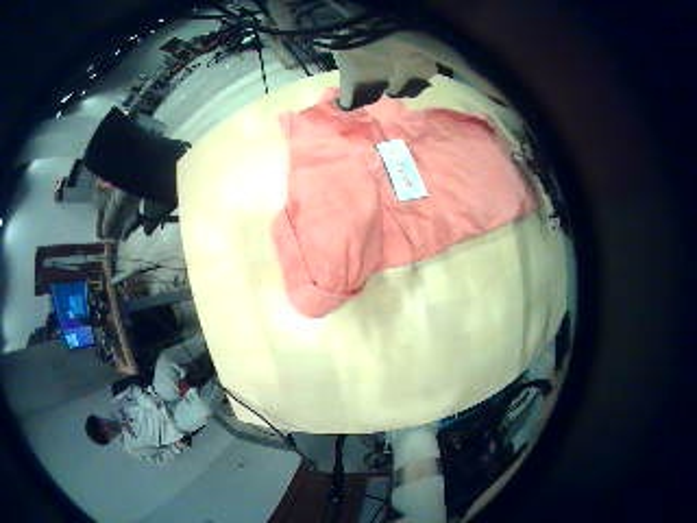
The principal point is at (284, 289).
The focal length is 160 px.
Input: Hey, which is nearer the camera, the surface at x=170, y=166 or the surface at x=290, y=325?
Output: The closer one is the surface at x=290, y=325.
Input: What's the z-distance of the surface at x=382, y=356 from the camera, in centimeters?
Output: The surface at x=382, y=356 sits about 21.2 cm away.
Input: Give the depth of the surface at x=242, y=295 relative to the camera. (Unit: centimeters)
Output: I'd estimate 29.5 cm.
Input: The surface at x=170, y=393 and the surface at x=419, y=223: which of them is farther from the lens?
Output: The surface at x=170, y=393 lies farther out.
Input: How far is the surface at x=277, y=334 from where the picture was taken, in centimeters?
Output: 27.6 cm.
